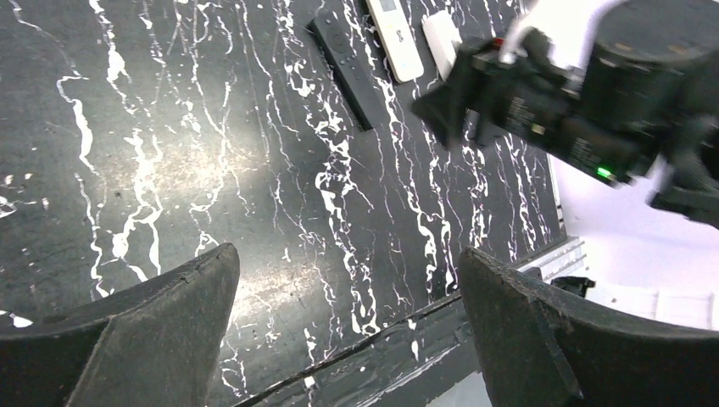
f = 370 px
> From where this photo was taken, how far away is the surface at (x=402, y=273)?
The camera is 19.9 inches from the surface at (x=402, y=273).
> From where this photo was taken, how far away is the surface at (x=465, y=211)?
The camera is 23.1 inches from the surface at (x=465, y=211).
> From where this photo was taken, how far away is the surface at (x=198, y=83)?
The camera is 14.5 inches from the surface at (x=198, y=83).
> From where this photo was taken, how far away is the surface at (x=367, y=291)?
The camera is 18.5 inches from the surface at (x=367, y=291).
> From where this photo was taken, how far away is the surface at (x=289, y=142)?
The camera is 16.6 inches from the surface at (x=289, y=142).
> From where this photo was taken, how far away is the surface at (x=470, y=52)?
The camera is 10.7 inches from the surface at (x=470, y=52).
